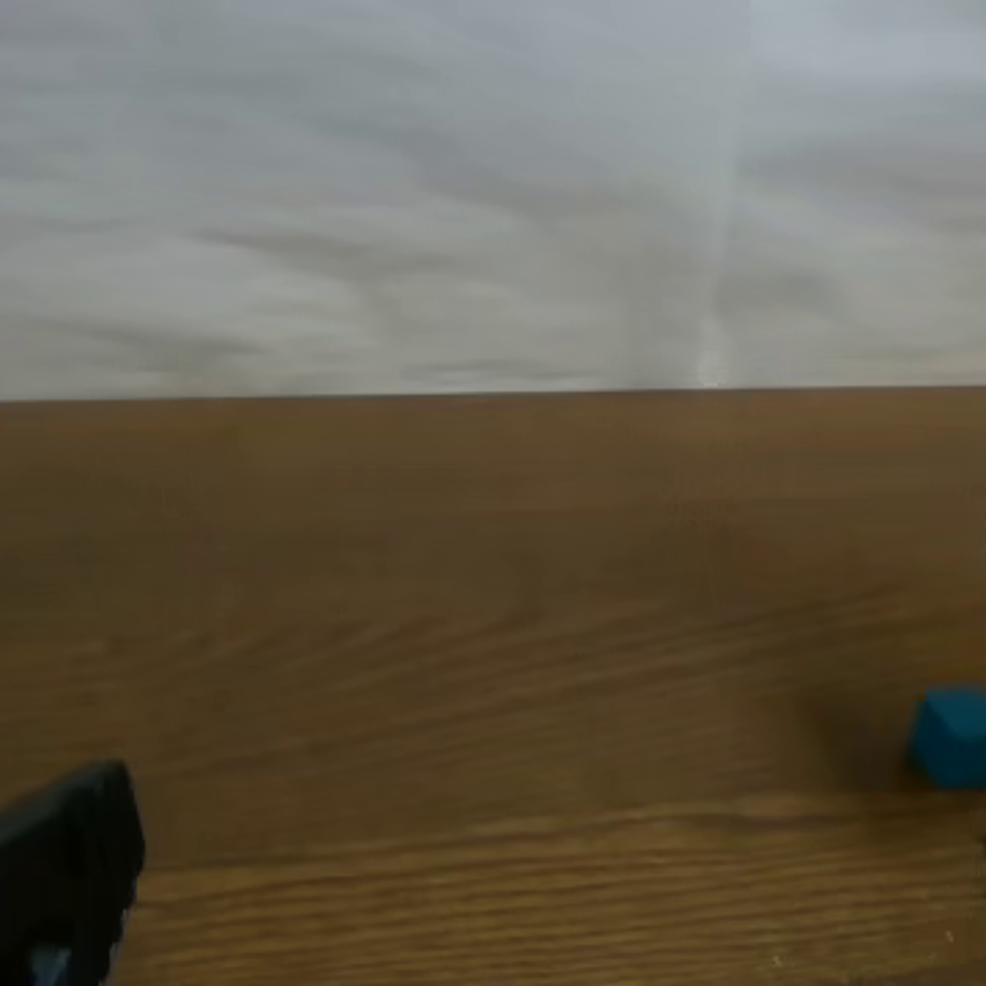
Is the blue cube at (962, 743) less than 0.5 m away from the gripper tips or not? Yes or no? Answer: Yes
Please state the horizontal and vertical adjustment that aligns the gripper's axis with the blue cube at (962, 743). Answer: 0.141 m to the right, then 0.158 m down
